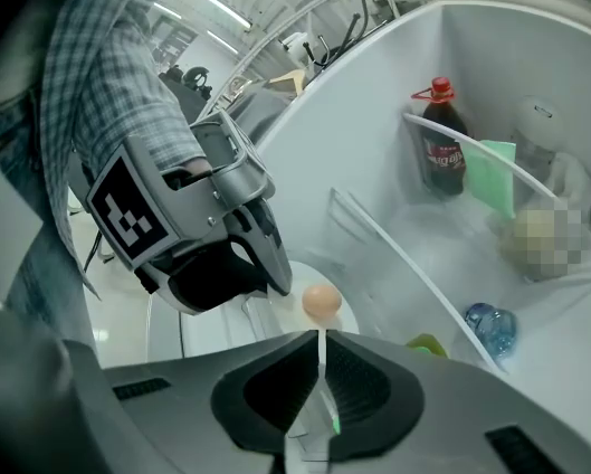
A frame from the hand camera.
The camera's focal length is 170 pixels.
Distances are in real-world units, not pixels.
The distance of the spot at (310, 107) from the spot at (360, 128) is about 9.6 centimetres.
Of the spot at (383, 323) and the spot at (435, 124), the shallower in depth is the spot at (435, 124).
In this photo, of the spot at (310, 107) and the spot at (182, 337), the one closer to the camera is the spot at (310, 107).
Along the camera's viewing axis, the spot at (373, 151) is 28.5 centimetres out.
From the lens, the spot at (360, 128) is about 24.7 centimetres away.
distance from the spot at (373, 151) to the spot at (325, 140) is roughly 10.8 centimetres
